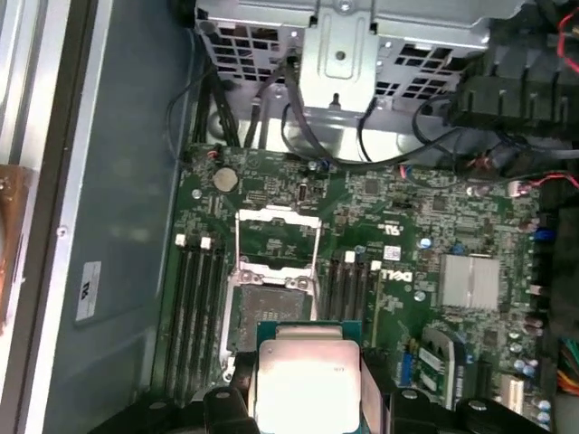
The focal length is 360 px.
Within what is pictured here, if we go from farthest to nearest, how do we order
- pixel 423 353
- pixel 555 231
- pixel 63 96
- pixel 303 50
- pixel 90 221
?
pixel 555 231
pixel 423 353
pixel 303 50
pixel 90 221
pixel 63 96

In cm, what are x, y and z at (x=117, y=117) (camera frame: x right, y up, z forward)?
(-9.2, 5.6, 19.3)

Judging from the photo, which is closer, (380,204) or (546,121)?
(546,121)

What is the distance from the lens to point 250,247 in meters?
0.30

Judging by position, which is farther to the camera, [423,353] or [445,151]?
[445,151]

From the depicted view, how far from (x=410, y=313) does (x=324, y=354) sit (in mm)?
171

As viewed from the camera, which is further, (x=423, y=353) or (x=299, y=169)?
(x=299, y=169)

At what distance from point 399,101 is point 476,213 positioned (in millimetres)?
119

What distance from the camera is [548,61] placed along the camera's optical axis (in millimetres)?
234

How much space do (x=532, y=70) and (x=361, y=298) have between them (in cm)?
20.0

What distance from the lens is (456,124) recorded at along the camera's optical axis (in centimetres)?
25.5

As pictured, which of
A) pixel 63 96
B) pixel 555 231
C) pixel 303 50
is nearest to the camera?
pixel 63 96

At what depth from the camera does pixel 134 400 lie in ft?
0.90

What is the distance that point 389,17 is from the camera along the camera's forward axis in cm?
23.2

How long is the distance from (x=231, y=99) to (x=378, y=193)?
0.521 feet

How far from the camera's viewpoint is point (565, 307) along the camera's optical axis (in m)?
0.27

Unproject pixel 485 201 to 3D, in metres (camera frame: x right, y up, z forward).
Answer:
(0.167, 0.017, 0.302)

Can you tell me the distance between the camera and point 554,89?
234mm

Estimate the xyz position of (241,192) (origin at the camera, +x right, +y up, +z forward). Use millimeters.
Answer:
(-39, 24, 304)

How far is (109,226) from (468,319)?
10.89 inches

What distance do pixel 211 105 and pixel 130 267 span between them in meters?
0.17

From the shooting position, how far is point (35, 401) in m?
0.15

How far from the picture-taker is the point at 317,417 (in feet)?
0.48
